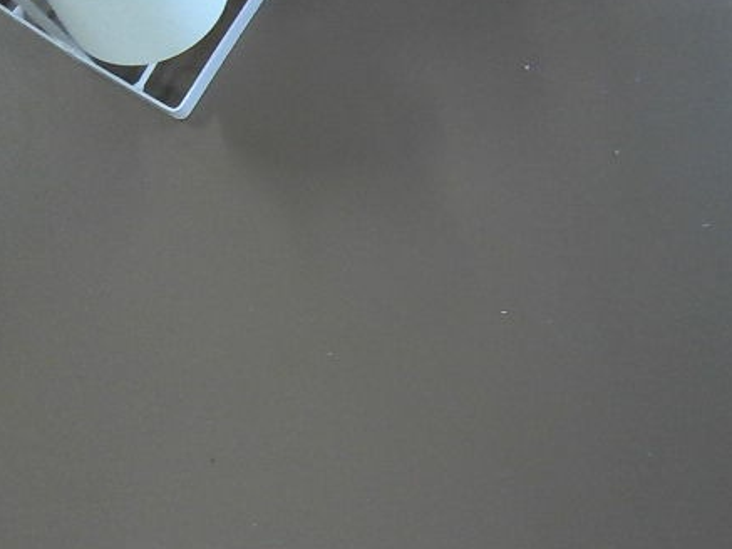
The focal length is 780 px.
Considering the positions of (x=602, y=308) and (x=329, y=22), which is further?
(x=329, y=22)

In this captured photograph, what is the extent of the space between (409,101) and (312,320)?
0.424 feet

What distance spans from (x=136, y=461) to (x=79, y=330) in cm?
7.5

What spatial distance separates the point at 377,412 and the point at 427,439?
0.096ft

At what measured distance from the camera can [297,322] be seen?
410 millimetres

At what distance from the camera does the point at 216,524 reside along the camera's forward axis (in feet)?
1.311

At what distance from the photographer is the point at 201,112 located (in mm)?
426

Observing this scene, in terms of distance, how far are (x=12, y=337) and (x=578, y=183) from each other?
0.310m

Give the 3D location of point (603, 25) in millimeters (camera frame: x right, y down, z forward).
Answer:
(129, -135, 420)

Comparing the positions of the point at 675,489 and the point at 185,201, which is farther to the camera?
the point at 185,201

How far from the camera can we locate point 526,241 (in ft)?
1.338

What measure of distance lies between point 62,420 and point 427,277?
204 millimetres

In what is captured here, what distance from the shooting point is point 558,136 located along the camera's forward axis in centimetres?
41.4

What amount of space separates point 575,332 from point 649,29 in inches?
6.71

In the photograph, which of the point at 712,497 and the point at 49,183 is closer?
the point at 712,497

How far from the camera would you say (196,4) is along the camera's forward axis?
332mm

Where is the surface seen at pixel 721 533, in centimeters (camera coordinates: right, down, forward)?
(17.8, 13.0, 38.5)

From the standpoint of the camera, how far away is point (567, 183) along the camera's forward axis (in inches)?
16.16

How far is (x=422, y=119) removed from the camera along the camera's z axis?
0.419 meters

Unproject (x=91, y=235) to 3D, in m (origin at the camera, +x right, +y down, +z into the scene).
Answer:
(-0.146, -0.021, 0.421)

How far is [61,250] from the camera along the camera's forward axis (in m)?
0.421
